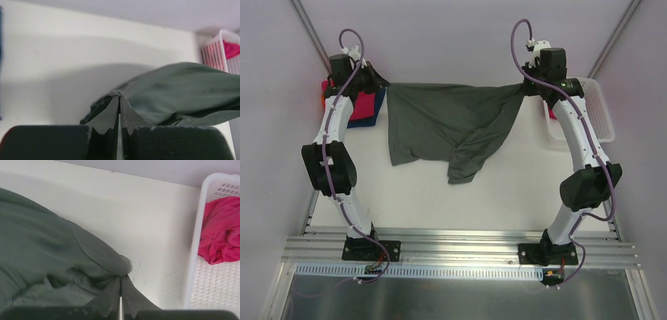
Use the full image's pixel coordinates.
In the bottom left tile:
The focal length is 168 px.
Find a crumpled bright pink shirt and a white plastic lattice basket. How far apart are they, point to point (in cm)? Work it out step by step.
Crumpled bright pink shirt: pixel (228, 228), depth ~ 35.5 cm
White plastic lattice basket: pixel (198, 241), depth ~ 34.8 cm
Gap across the image ~ 7.4 cm
Depth gap = 35.5 - 34.8 = 0.7 cm
Total distance = sqrt(gap across the image**2 + depth gap**2) = sqrt(7.4**2 + 0.7**2) = 7.4 cm
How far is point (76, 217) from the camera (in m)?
0.456
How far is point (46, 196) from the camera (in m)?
0.461
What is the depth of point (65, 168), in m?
0.473
